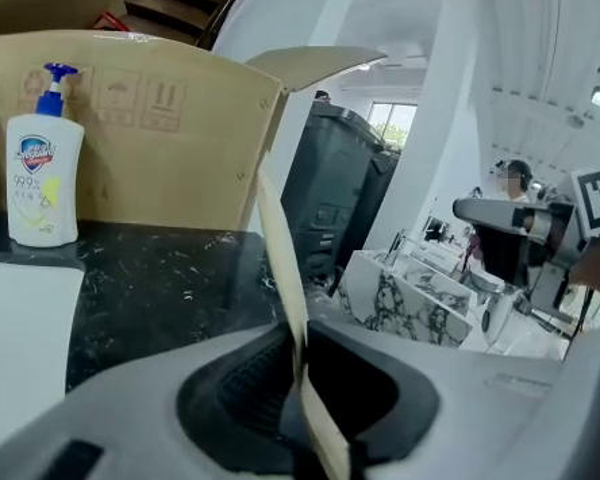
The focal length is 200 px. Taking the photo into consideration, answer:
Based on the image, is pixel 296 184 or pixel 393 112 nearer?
pixel 296 184

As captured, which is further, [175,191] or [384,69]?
[384,69]

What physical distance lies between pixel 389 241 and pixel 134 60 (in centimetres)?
127.2

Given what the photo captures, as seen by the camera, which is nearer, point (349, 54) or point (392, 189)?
point (349, 54)

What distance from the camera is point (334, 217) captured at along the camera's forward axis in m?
1.044

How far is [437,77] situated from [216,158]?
4.635 ft

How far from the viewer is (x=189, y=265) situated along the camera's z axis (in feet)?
0.795

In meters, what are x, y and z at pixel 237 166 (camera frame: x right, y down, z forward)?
(-0.103, -0.119, 0.311)

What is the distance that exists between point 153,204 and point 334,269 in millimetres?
1174

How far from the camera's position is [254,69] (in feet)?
0.748

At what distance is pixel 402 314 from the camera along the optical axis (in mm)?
597

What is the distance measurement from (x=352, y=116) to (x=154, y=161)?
2.661 ft

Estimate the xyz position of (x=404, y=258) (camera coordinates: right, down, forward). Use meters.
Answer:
(0.533, 0.101, 0.980)

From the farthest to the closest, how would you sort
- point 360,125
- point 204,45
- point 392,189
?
point 204,45
point 392,189
point 360,125

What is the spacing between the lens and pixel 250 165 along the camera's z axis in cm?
32.2

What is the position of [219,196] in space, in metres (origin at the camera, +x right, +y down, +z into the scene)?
(-0.137, -0.073, 0.328)

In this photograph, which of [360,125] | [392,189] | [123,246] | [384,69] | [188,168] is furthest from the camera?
[384,69]

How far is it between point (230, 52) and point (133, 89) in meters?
1.406

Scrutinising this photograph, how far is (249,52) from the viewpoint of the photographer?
76.8 centimetres

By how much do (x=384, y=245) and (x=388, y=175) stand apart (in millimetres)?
513

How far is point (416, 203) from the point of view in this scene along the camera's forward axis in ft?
3.423

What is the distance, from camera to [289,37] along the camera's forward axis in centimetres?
53.6

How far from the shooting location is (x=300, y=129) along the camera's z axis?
613mm
